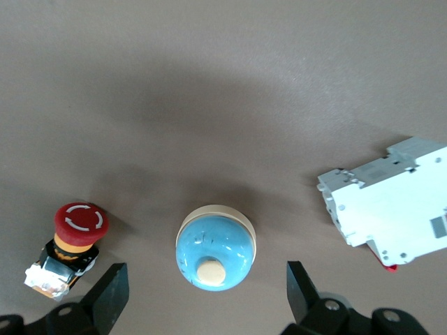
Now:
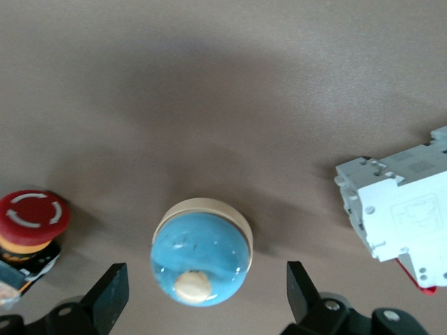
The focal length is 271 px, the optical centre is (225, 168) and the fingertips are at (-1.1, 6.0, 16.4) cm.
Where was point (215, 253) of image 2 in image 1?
[227, 246]
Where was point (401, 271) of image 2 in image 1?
[369, 254]
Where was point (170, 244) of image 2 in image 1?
[192, 241]
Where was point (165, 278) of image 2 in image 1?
[188, 268]
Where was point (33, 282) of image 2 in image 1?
[78, 278]
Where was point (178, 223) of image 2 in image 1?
[197, 224]
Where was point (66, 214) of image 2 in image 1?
[106, 221]
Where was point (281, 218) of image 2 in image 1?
[278, 218]
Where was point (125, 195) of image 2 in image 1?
[153, 205]
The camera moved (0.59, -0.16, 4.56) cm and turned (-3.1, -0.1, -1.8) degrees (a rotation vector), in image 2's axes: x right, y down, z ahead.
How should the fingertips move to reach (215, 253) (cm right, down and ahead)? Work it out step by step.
Match in image 1: (227, 246)
Lens distortion: small
Without the rotation = (227, 246) rotated by (3.1, 0.1, 1.8) degrees = (225, 230)
Parallax in y = 230 - 253 = -23 px
Pixels from centre = 230 - 168 = 62 px
Depth = (focal length * move down - pixels from centre * move ahead) / parallax = (271 * (-0.16) - 62 * 4.56) / (-23) = (-43.36 - 282.72) / (-23) = -326.08 / (-23) = 14.2 cm
Right of the camera = (x - centre x) * depth / focal length = (215 - 225) * 14.2 / 271 = -0.5 cm
Down from the camera = (y - centre y) * depth / focal length = (253 - 168) * 14.2 / 271 = 4.5 cm
Offset = (right, down, depth) - fingertips = (-0.5, 4.5, 14.2) - (-1.1, 6.0, 16.4) = (0.6, -1.5, -2.2) cm
Between the fingers? maybe
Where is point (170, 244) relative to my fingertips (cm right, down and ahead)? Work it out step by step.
Match in image 1: (192, 241)
Lens distortion: small
Without the rotation = (192, 241) rotated by (3.1, 0.1, 1.8) degrees = (191, 224)
Parallax in x = 191 - 170 = 21 px
Pixels from centre = 191 - 225 = -34 px
Depth = (focal length * move right - pixels from centre * move ahead) / parallax = (271 * 0.59 - (-34) * 4.56) / 21 = (159.89 - (-155.04)) / 21 = 314.93 / 21 = 15.0 cm
Right of the camera = (x - centre x) * depth / focal length = (170 - 225) * 15.0 / 271 = -3.0 cm
Down from the camera = (y - centre y) * depth / focal length = (244 - 168) * 15.0 / 271 = 4.2 cm
Offset = (right, down, depth) - fingertips = (-3.0, 4.2, 15.0) - (-1.1, 6.0, 16.4) = (-1.9, -1.8, -1.4) cm
Between the fingers? no
